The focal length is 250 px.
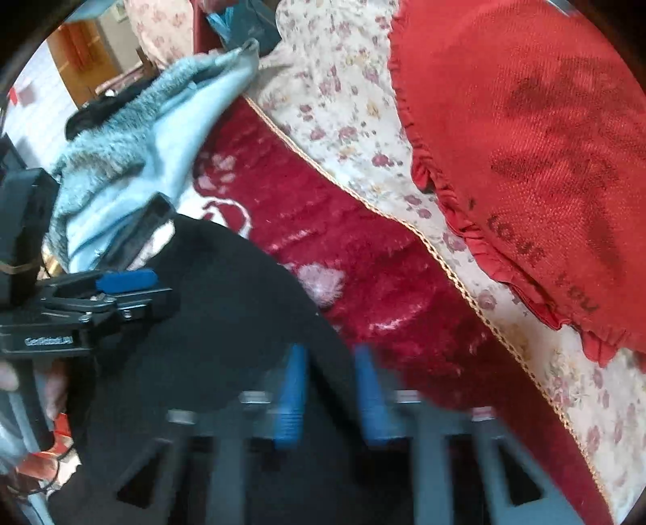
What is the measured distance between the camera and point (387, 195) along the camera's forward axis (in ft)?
0.823

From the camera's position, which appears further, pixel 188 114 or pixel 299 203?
pixel 188 114

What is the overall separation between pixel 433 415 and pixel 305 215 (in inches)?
6.80

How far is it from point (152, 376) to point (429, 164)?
0.276 metres

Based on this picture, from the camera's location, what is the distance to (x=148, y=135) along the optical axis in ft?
0.804

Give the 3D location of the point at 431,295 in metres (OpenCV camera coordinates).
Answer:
(0.063, 0.005, 0.138)

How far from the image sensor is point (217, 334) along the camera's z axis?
0.142 meters

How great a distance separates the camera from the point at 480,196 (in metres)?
0.149

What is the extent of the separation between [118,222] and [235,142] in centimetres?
20.7

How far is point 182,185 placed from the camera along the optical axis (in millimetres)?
289

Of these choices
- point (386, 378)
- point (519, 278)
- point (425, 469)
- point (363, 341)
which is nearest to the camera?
point (425, 469)

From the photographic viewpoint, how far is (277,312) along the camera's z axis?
5.48 inches

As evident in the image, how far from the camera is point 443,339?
0.405ft

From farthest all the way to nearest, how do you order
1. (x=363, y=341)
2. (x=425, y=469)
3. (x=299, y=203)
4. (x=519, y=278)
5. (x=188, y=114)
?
(x=188, y=114) → (x=299, y=203) → (x=519, y=278) → (x=363, y=341) → (x=425, y=469)

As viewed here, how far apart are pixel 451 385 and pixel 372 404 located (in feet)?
0.196

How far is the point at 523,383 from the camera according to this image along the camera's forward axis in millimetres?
102

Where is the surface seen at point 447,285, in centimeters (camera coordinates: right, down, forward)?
(7.6, -0.1, 14.3)

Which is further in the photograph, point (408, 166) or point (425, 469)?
point (408, 166)

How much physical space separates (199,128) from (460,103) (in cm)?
32.5

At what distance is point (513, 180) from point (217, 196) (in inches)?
11.52

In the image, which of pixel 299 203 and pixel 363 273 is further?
pixel 299 203

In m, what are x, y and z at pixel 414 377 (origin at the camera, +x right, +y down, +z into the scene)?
(0.045, 0.046, 0.115)

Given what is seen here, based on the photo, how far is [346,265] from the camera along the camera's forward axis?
5.84 inches
